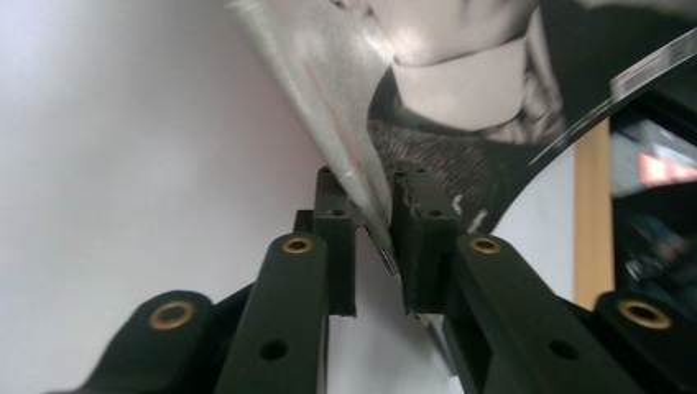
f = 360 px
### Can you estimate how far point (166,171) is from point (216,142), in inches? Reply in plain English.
The vector from point (216,142) to point (166,171) has a length of 1.0 in.

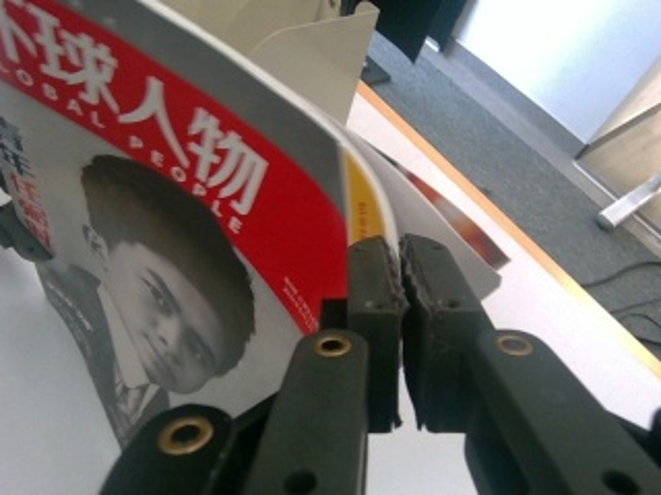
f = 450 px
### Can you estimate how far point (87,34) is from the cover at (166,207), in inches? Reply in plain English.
The vector from the cover at (166,207) to point (87,34) has a length of 2.4 in.

